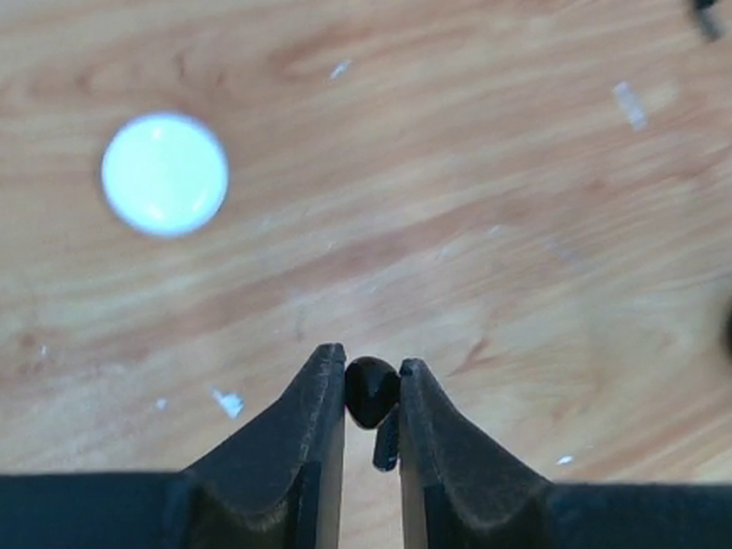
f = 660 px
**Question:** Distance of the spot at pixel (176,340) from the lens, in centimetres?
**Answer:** Looks like 28.1 centimetres.

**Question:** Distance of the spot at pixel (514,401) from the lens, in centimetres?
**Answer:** About 31.9 centimetres.

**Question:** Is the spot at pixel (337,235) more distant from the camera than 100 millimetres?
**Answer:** Yes

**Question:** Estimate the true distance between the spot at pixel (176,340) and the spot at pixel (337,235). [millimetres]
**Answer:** 84 millimetres or so.

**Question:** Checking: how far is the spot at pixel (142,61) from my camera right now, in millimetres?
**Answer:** I'd estimate 285 millimetres.

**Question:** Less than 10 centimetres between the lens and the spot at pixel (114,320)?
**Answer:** No

